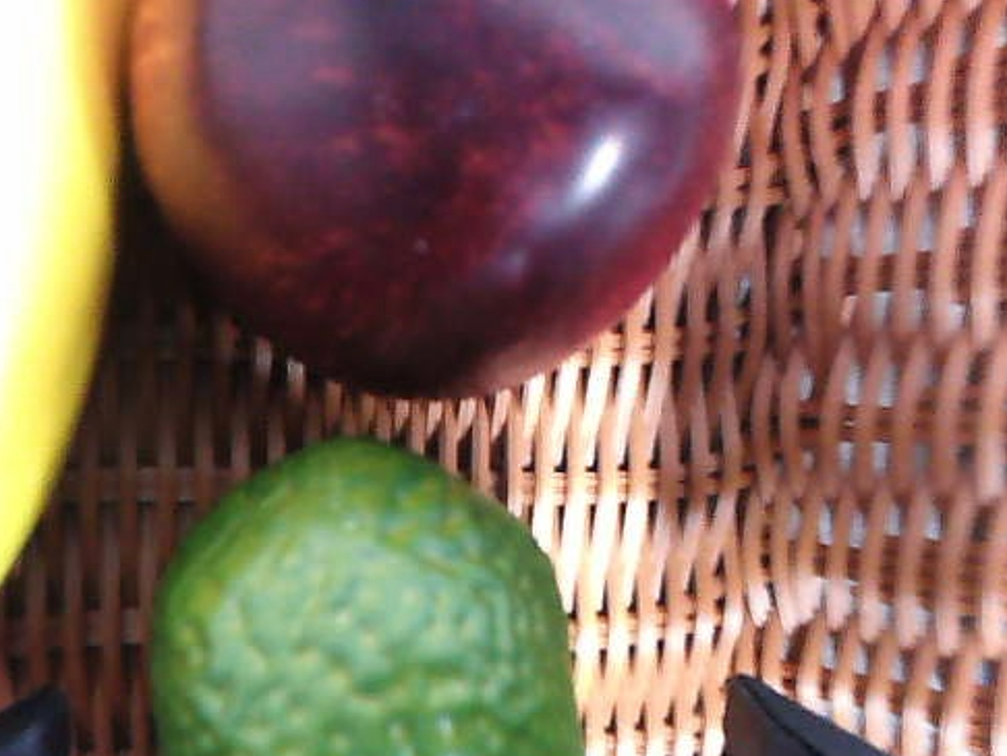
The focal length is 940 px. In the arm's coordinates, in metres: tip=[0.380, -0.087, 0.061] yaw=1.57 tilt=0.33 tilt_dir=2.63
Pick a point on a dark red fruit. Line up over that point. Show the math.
Dark red fruit: at (427, 170)
Where the gripper would land: (408, 707)
Error right in the image ≈ -0.003 m
Error up in the image ≈ 0.061 m
Image right, in the arm's axes = (cos(yaw), sin(yaw)) = (cos(1.57), sin(1.57)) = (0.001, 1.000)
Image up, in the arm's axes = (-sin(yaw), cos(yaw)) = (-1.000, 0.001)
Move = error right × image right + error up × image up = -0.003 × (0.001, 1.000) + 0.061 × (-1.000, 0.001) = (-0.061, -0.003) m
Target = tip + move = (0.380, -0.087) + (-0.061, -0.003) = (0.319, -0.090) m
Distance to move = √((-0.061)² + (-0.003)²) = 0.061 m
Lined up before moving (within 0.02 m)? 0.061 ≥ 0.02, so no
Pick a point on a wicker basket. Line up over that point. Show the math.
Wicker basket: at (800, 398)
Where the gripper would land: (408, 707)
Error right in the image ≈ 0.066 m
Error up in the image ≈ 0.041 m
Image right, in the arm's axes = (cos(yaw), sin(yaw)) = (cos(1.57), sin(1.57)) = (0.001, 1.000)
Image up, in the arm's axes = (-sin(yaw), cos(yaw)) = (-1.000, 0.001)
Move = error right × image right + error up × image up = 0.066 × (0.001, 1.000) + 0.041 × (-1.000, 0.001) = (-0.041, 0.066) m
Target = tip + move = (0.380, -0.087) + (-0.041, 0.066) = (0.339, -0.021) m
Distance to move = √((-0.041)² + 0.066²) = 0.078 m
Lined up before moving (within 0.02 m)? 0.078 ≥ 0.02, so no
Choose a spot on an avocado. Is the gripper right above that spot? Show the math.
Avocado: at (367, 607)
Where the gripper would land: (408, 707)
Error right in the image ≈ -0.008 m
Error up in the image ≈ 0.019 m
Image right, in the arm's axes = (cos(yaw), sin(yaw)) = (cos(1.57), sin(1.57)) = (0.001, 1.000)
Image up, in the arm's axes = (-sin(yaw), cos(yaw)) = (-1.000, 0.001)
Move = error right × image right + error up × image up = -0.008 × (0.001, 1.000) + 0.019 × (-1.000, 0.001) = (-0.019, -0.008) m
Target = tip + move = (0.380, -0.087) + (-0.019, -0.008) = (0.361, -0.095) m
Distance to move = √((-0.019)² + (-0.008)²) = 0.021 m
Lined up (within 0.02 m)? 0.021 ≥ 0.02, so no
